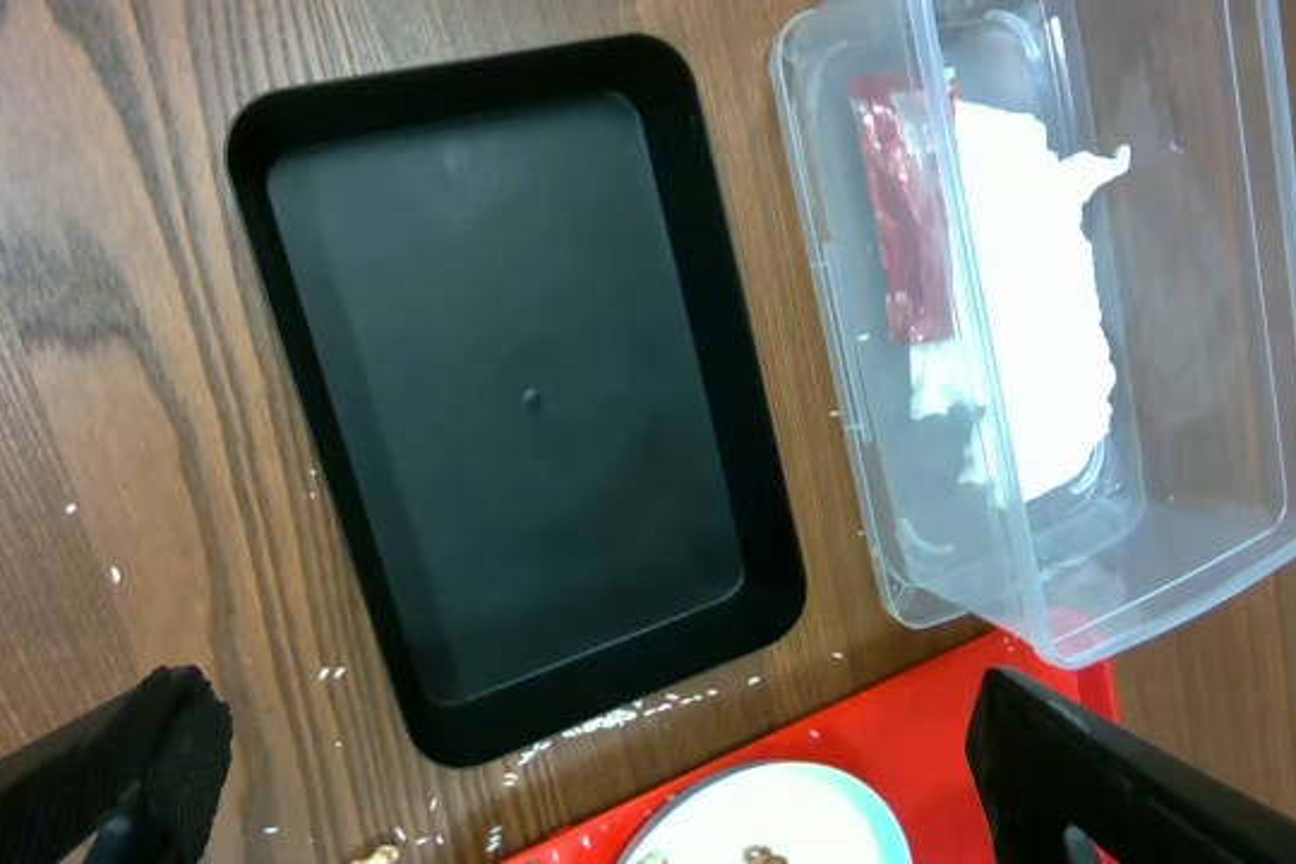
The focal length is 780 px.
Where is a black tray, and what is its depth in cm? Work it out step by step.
Pixel: (478, 200)
Edge pixels: (442, 69), (640, 693)
Size in the image = sqrt((640 - 442)^2 + (693 - 69)^2) = 655 px
Actual size ≈ 28.5 cm
Distance from the camera = focal length * actual size / size in the image = 780 * 28.5 / 655 = 33.9 cm
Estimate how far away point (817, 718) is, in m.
0.412
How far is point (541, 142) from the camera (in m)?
0.348
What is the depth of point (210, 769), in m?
0.093
